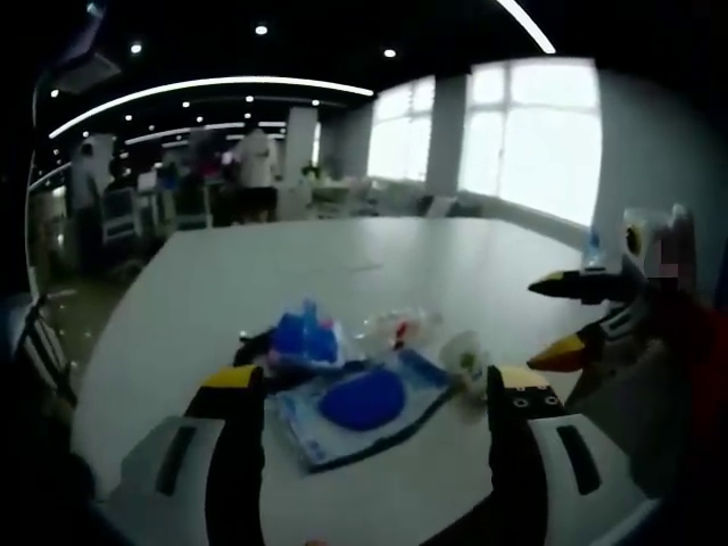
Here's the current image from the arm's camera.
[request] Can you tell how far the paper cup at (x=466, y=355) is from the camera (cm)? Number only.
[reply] 28.5
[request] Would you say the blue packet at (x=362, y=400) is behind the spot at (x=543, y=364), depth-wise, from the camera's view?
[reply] yes
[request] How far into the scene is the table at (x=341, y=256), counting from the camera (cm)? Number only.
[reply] 73.3
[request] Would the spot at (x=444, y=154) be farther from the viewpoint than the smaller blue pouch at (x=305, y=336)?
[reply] yes
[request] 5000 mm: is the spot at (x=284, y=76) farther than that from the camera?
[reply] no
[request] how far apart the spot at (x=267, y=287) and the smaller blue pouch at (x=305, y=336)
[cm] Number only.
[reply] 26.1
